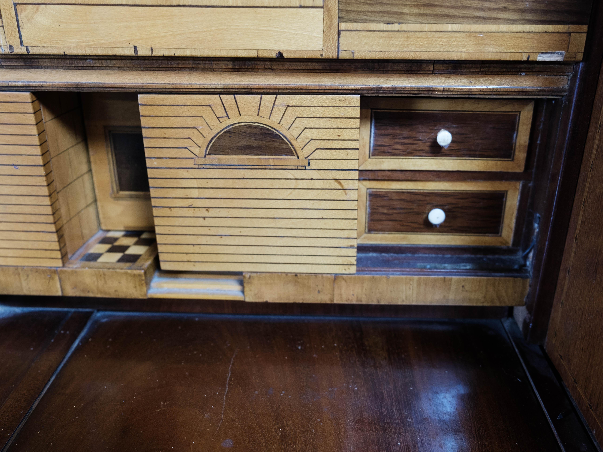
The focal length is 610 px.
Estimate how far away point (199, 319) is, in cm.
52.5
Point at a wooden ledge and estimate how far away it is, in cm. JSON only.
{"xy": [246, 285], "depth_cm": 50.0}
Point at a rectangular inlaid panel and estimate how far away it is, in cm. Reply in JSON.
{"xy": [172, 19], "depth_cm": 41.5}
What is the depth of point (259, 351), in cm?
48.3
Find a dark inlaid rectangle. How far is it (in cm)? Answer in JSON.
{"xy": [454, 121], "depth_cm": 47.6}
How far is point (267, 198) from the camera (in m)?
0.467
